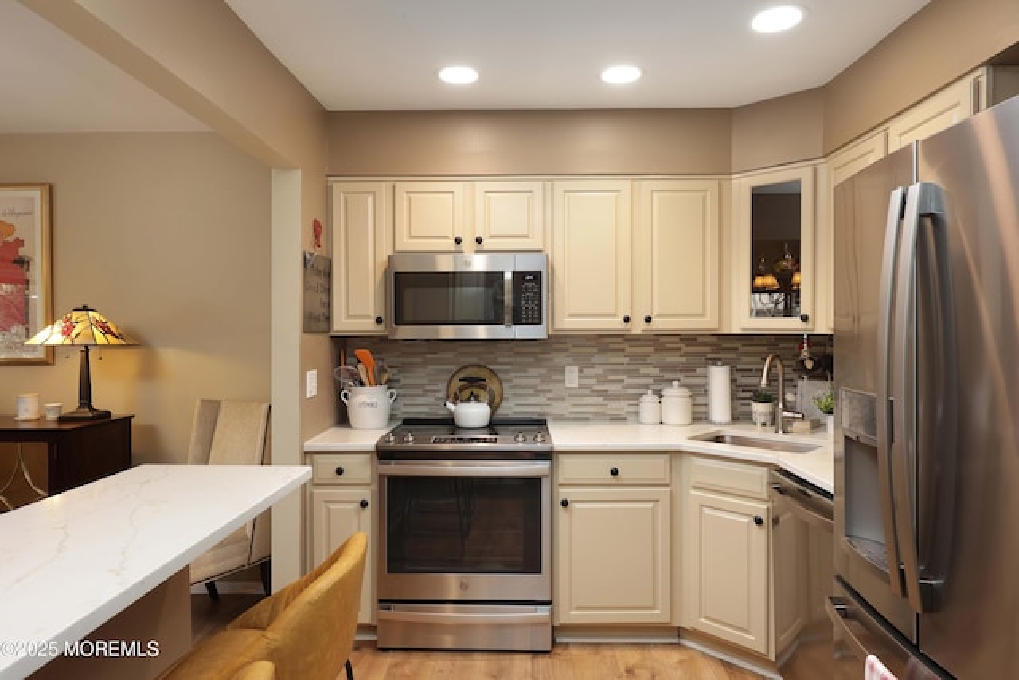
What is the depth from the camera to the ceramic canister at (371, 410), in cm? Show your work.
Edges: (340, 397), (397, 397)
Physical size across the view ≈ 27.9 cm
Size in the image = 397 - 340 = 57 px
Focal length ≈ 590 px
Depth = focal length · physical size / size in the image = 590 · 27.9 / 57 = 288.8 cm
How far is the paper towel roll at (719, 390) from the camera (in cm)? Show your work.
Edges: (718, 363), (720, 424)
Physical size across the view ≈ 30.6 cm
Size in the image = √((720 - 718)² + (424 - 363)²) = 61 px
Depth = focal length · physical size / size in the image = 590 · 30.6 / 61 = 296.0 cm
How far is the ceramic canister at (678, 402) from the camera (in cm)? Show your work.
Edges: (676, 379), (676, 425)
Physical size across the view ≈ 22.9 cm
Size in the image = 425 - 379 = 46 px
Depth = focal length · physical size / size in the image = 590 · 22.9 / 46 = 293.7 cm
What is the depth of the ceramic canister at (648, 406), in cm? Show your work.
Edges: (650, 388), (650, 424)
Physical size across the view ≈ 18.8 cm
Size in the image = 424 - 388 = 36 px
Depth = focal length · physical size / size in the image = 590 · 18.8 / 36 = 308.1 cm
